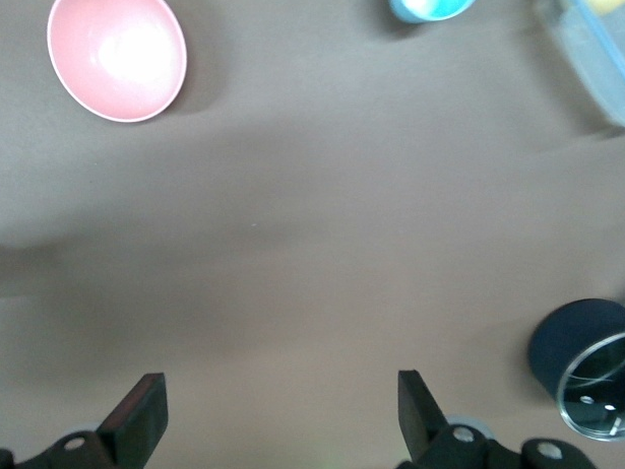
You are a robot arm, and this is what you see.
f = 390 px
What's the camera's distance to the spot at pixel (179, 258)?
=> 0.514 m
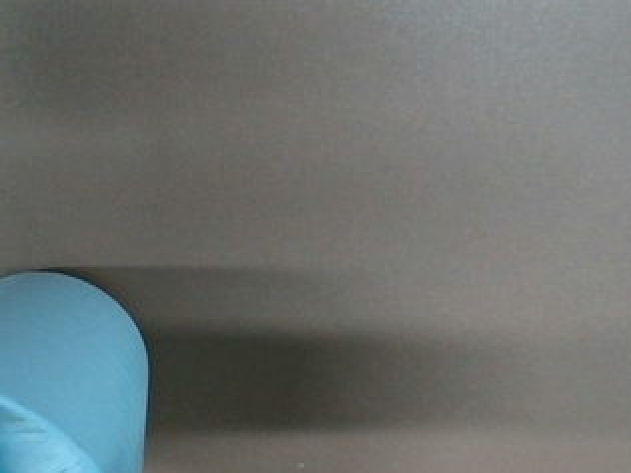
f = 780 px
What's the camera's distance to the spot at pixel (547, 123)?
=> 0.207 m
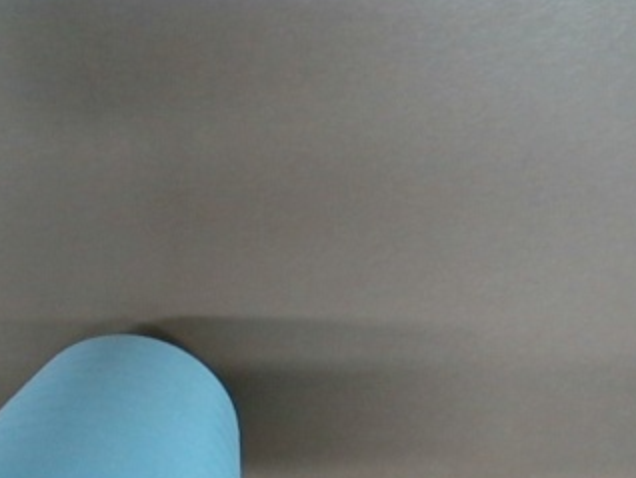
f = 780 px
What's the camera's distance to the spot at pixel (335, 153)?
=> 0.194 m
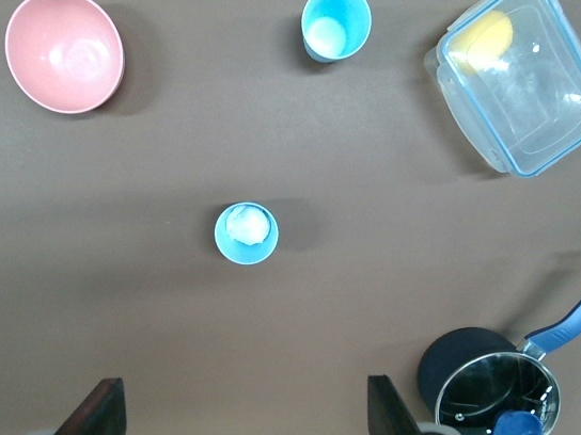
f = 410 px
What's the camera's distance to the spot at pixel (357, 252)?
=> 0.588 m
